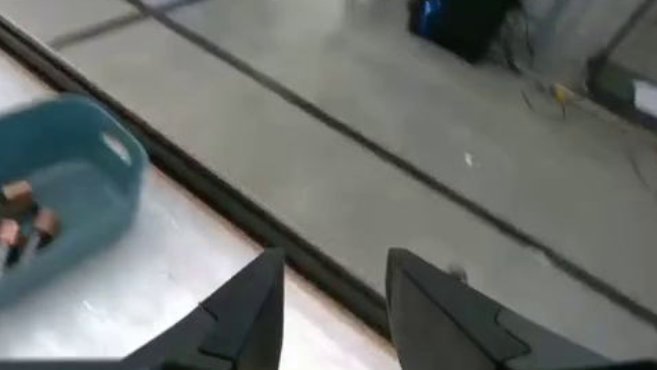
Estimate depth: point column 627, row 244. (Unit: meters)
Point column 627, row 244 sits about 1.94 m away.
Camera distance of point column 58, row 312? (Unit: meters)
The camera is 0.28 m from point column 58, row 312.
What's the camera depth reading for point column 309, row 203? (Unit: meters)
That's 1.55 m.
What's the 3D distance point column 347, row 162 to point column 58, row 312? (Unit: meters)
Best guess: 1.52 m.
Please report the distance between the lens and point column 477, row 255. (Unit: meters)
Roughly 1.63 m.
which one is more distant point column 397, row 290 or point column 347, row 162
Point column 347, row 162 is the more distant one.
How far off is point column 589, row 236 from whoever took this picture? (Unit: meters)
I'd say 1.90 m.
